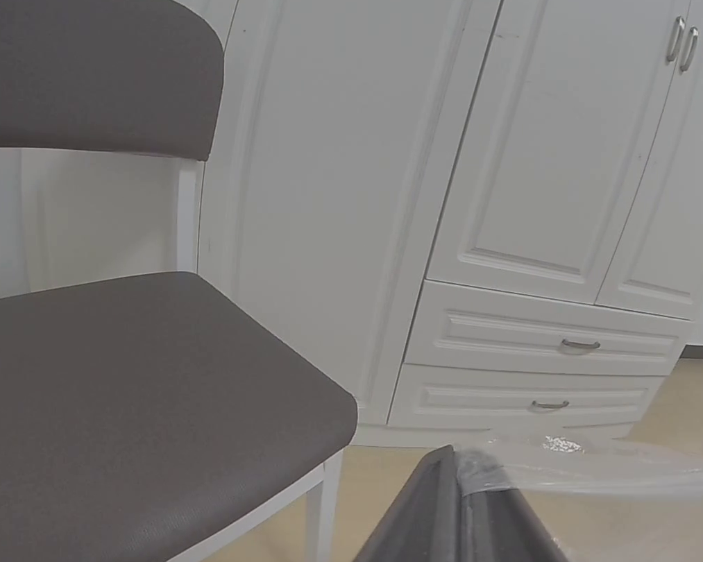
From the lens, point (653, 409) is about 99.9 cm away.
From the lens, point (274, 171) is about 57.6 cm away.
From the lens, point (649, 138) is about 51.7 cm away.
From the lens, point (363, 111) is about 53.5 cm away.
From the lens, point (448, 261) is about 63.0 cm away.
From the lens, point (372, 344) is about 69.9 cm away.
